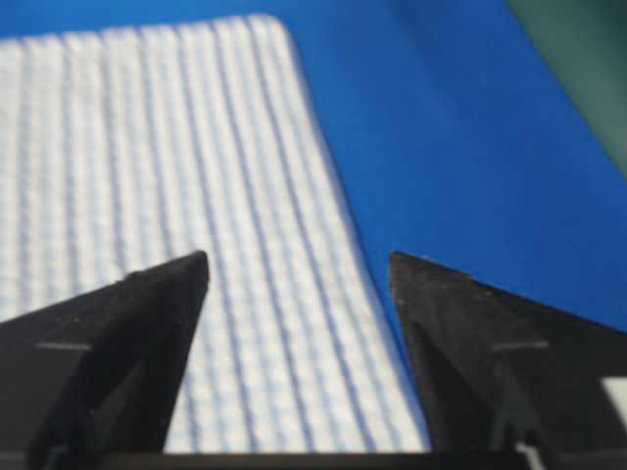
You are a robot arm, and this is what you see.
What's the distance to the point at (x=512, y=225) from the camera position in centimetres? Just the number.
Answer:
37.2
At which pixel can you see the towel, and how far away, in centimetres?
Answer:
(x=187, y=225), 37.4 cm
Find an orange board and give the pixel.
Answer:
Not in the image.
